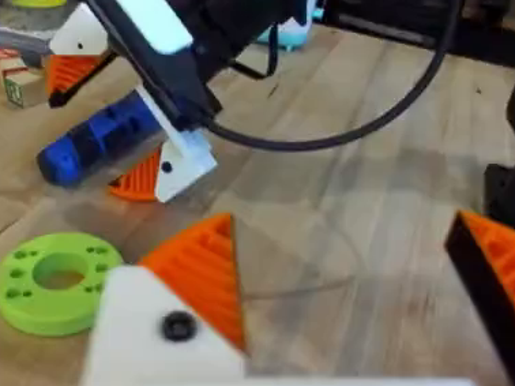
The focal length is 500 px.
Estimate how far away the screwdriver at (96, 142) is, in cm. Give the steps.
Actual size ≈ 5.1 cm
Endpoints: (82, 121), (111, 164)
Apparent size = √((111 - 82)² + (164 - 121)²) = 52 px
Depth = focal length · actual size / apparent size = 500 · 5.1 / 52 = 49.0 cm
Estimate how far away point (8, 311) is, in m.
0.33
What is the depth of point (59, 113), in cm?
57.5
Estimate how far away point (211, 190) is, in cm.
48.5
